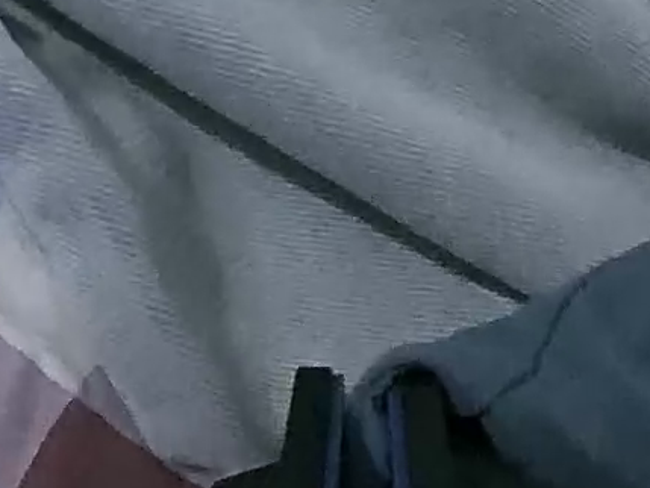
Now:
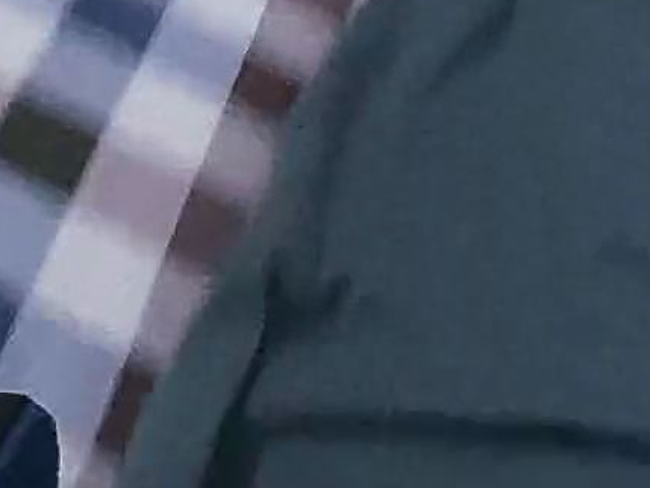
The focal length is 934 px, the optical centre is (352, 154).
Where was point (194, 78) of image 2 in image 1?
out of view
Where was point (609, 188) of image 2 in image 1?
out of view
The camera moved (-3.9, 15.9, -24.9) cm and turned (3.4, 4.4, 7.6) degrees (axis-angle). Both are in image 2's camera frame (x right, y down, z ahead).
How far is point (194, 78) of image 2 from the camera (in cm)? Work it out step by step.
Same point in image 1: out of view, so can't triangulate
Depth by eye ~ 24.2 cm
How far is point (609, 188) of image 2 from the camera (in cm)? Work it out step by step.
Same point in image 1: out of view, so can't triangulate
Depth by eye ~ 28.3 cm
